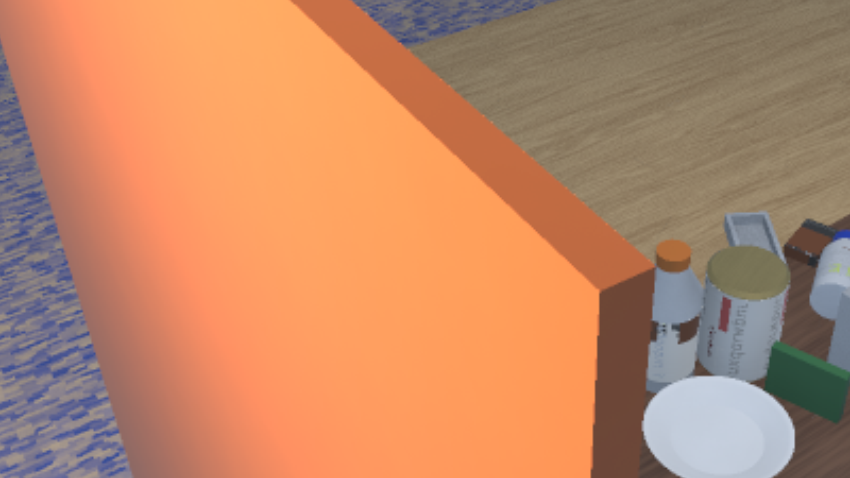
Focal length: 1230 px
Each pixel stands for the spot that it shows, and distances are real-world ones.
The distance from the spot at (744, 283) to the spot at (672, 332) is 3.0 in.
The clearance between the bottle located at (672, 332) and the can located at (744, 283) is 0.3 in.
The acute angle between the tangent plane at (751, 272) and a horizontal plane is 0 degrees.
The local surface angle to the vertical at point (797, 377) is 0 degrees.
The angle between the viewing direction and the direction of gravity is 51 degrees.
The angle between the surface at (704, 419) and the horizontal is 0 degrees.
